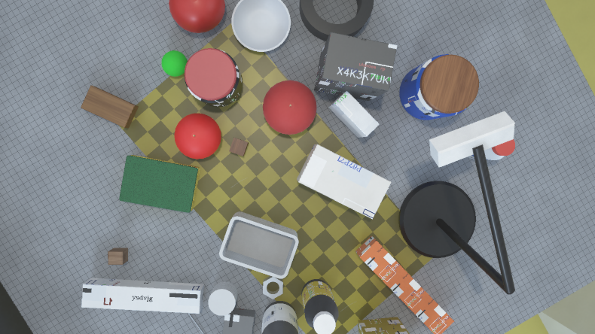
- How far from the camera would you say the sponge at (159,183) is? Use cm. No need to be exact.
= 84
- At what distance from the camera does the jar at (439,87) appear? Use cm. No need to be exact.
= 75
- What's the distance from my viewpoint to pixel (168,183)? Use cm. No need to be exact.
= 84
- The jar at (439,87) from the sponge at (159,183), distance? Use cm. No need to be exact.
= 44
